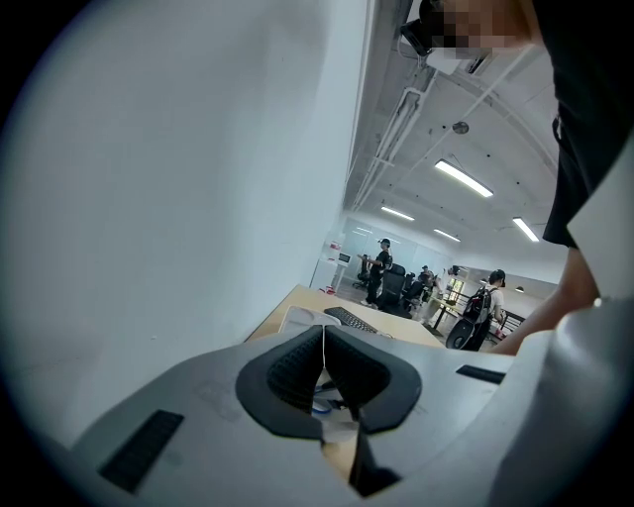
Judge whether the spot at column 388, row 270 lies more than 4.9 ft away from the camera.
a: No
b: Yes
b

Judge whether the spot at column 292, row 200 lies more than 1 ft away from the camera.
a: Yes
b: No
a

Judge whether the spot at column 380, row 219 lies more than 30 ft away from the camera.
a: No
b: Yes
a

Judge whether the spot at column 452, row 213 lies more than 9 ft away from the camera.
a: No
b: Yes
b

Judge whether the spot at column 398, row 238 lies more than 31 ft away from the camera.
a: No
b: Yes
a

Judge whether the spot at column 227, row 262 lies more than 0.5 ft away from the camera.
a: No
b: Yes
b

distance camera the spot at column 451, row 189
a: 10.1 ft
b: 23.7 ft
c: 6.6 ft
d: 15.4 ft
a

